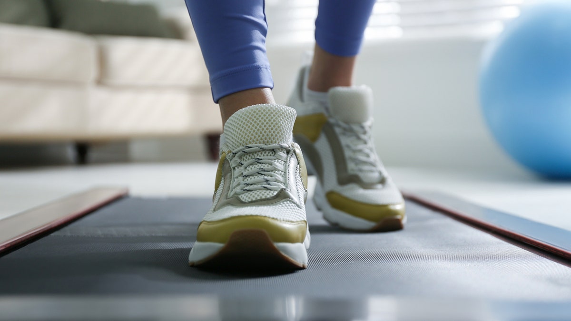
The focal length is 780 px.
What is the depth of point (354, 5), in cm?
88.1
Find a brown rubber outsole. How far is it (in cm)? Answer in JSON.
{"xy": [250, 253], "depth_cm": 64.7}
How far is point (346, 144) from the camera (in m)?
0.91
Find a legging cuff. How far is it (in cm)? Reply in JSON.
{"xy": [241, 80], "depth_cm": 73.2}
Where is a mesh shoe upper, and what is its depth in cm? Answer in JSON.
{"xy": [344, 144], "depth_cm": 91.1}
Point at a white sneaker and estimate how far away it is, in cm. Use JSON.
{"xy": [257, 195], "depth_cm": 68.9}
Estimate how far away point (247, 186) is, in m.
0.70
